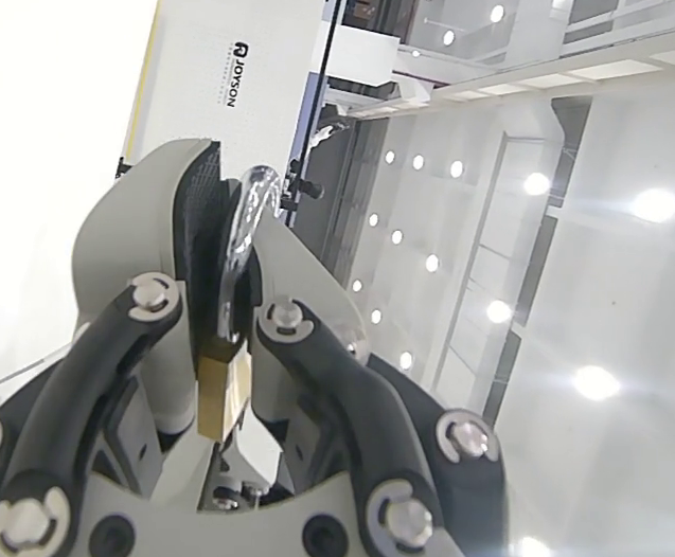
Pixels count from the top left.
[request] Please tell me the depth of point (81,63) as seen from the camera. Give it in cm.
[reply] 36.3 cm
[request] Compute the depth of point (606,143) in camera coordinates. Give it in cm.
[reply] 614.4 cm
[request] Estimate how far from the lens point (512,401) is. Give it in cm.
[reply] 724.5 cm
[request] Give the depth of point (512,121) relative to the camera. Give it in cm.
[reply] 666.4 cm
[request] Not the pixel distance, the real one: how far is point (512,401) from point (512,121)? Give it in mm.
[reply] 3563 mm
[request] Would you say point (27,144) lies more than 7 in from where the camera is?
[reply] yes
